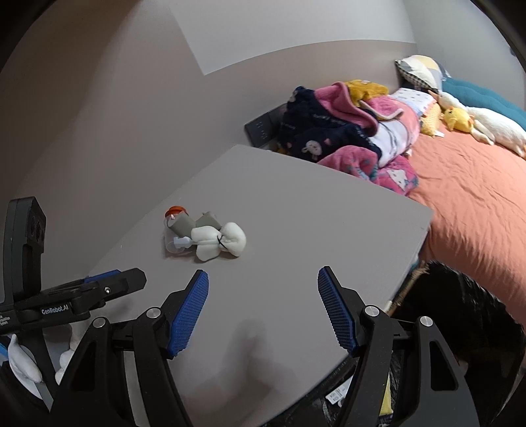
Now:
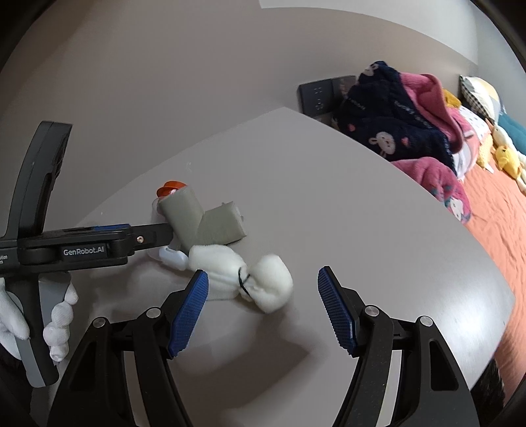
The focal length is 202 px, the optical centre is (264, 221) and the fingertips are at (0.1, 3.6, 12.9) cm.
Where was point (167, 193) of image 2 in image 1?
[171, 213]
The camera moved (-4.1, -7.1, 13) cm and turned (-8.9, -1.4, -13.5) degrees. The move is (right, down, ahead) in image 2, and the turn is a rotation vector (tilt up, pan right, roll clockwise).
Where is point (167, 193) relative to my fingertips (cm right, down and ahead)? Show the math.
In image 1: (171, 213)
Lens distortion: small
With the camera's turn undone = (171, 213) rotated by (8.9, 1.4, 13.5) degrees = (183, 160)
Shift in y = 160 − 193 = -33 px
Pixels from centre = 160 − 221 = -61 px
Depth = (focal length × move down − pixels from centre × move ahead) / shift = (202 × (-7.1) − (-61) × 13) / (-33) = (-1434.2 − (-793)) / (-33) = -641.2 / (-33) = 19.4 cm
Right of the camera ≈ -10.2 cm
Down from the camera ≈ -2.9 cm
Offset = (right, down, depth) − fingertips = (-10.2, -2.9, 19.4) − (0.1, 3.6, 12.9) = (-10.3, -6.5, 6.5) cm
Is that point where the fingertips would close? no
